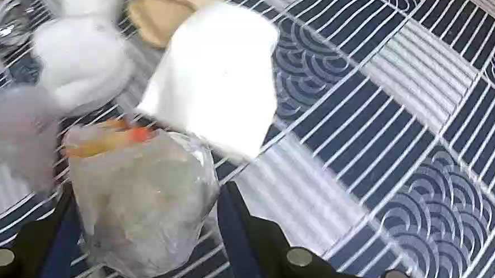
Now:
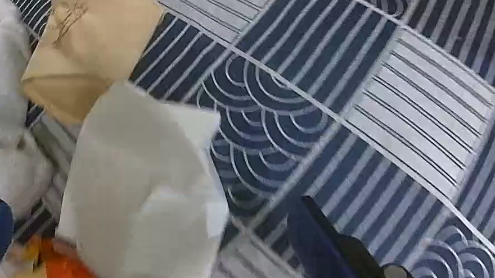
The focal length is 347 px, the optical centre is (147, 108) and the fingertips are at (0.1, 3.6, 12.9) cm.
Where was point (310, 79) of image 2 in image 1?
[339, 39]
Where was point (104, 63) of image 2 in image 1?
out of view
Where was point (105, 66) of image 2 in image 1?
[198, 1]
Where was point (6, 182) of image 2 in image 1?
[107, 62]
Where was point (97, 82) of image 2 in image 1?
[190, 10]
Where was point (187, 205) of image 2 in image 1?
[255, 86]
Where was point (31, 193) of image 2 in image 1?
[115, 84]
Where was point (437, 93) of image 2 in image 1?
[432, 64]
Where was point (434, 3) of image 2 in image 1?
[435, 8]
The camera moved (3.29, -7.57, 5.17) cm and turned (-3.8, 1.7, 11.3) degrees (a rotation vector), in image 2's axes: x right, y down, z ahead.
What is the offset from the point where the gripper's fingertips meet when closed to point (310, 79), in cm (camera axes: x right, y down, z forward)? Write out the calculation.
Match in image 1: (339, 39)
Lens distortion: too large to triangulate
Depth by eye ≈ 17.0 cm
Right of the camera ≈ 8.7 cm
Down from the camera ≈ -1.5 cm
Offset = (right, down, depth) − fingertips = (8.7, -1.5, 17.0) − (0.1, 3.6, 12.9) = (8.6, -5.1, 4.1) cm
Between the fingers? no
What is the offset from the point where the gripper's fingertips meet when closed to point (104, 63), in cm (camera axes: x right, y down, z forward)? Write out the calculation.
Match in image 1: out of view, so can't triangulate
Depth by eye ≈ 18.5 cm
Right of the camera = (x − centre x) × depth / focal length = (104 − 147) × 18.5 / 347 = -2.3 cm
Down from the camera = (y − centre y) × depth / focal length = (63 − 108) × 18.5 / 347 = -2.4 cm
Offset = (right, down, depth) − fingertips = (-2.3, -2.4, 18.5) − (0.1, 3.6, 12.9) = (-2.4, -6.0, 5.6) cm
Between the fingers? no
